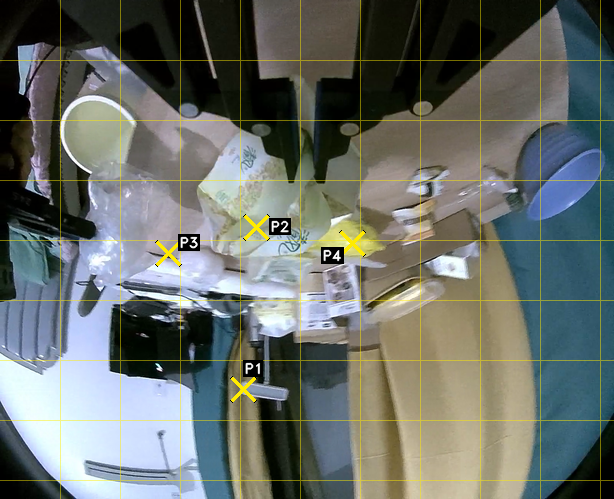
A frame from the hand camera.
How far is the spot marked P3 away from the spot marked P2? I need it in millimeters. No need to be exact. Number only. 433
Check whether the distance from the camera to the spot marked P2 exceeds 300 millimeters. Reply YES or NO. NO
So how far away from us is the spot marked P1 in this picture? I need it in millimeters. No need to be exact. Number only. 595
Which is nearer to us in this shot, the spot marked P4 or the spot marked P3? spot marked P4
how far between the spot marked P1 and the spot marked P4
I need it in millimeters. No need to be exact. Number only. 596
